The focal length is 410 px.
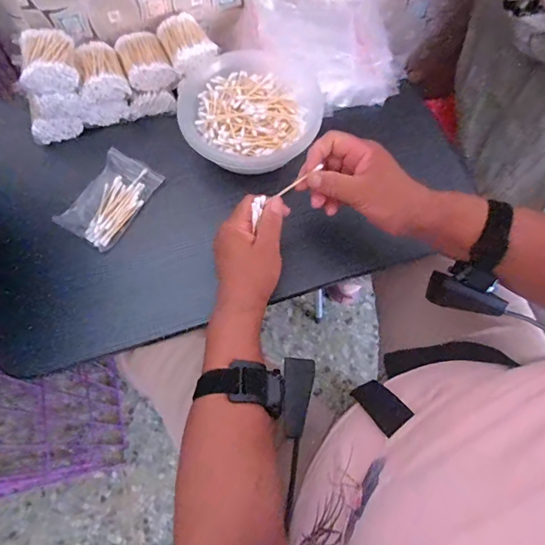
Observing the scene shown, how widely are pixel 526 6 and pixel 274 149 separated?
405mm

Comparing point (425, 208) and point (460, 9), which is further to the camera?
point (460, 9)

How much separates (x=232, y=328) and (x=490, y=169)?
560 millimetres

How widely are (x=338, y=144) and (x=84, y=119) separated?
0.335m

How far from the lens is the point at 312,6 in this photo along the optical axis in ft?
1.881

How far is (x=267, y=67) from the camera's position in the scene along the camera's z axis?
1.742 feet

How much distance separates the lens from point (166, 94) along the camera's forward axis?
1.769 ft

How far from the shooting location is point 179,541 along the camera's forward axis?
0.290 metres

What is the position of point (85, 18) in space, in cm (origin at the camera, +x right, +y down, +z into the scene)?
(-22.7, -30.8, 50.2)

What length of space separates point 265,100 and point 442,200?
0.797 feet

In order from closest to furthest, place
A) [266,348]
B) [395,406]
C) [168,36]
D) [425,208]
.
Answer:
[395,406]
[425,208]
[168,36]
[266,348]

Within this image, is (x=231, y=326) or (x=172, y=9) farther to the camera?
(x=172, y=9)

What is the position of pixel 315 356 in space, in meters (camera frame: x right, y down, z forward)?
(0.096, 0.187, 0.926)

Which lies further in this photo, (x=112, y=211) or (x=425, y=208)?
(x=112, y=211)

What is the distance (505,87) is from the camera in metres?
0.624

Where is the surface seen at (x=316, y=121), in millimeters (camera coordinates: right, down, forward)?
(54, -186, 510)

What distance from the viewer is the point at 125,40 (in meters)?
0.526

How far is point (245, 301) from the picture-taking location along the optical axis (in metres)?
0.388

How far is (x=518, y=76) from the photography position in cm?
60.1

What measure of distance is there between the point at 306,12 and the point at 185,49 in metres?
0.181

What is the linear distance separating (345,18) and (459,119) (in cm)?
27.7

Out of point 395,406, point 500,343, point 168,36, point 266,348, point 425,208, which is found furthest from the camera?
point 266,348

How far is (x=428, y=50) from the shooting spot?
749mm
